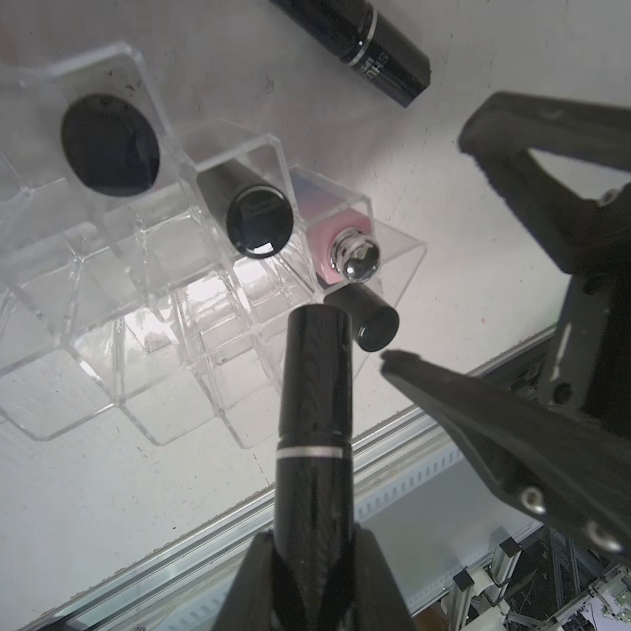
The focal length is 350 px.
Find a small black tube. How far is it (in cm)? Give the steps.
Location: (314, 522)
Endpoints: (276, 467), (352, 467)
Apparent size = 352 - 276 = 76 px
True size: about 1.9 cm
Depth = focal length * true size / apparent size = 350 * 1.9 / 76 = 8.8 cm
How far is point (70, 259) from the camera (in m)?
0.158
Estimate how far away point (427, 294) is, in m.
0.268
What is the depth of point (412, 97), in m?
0.168
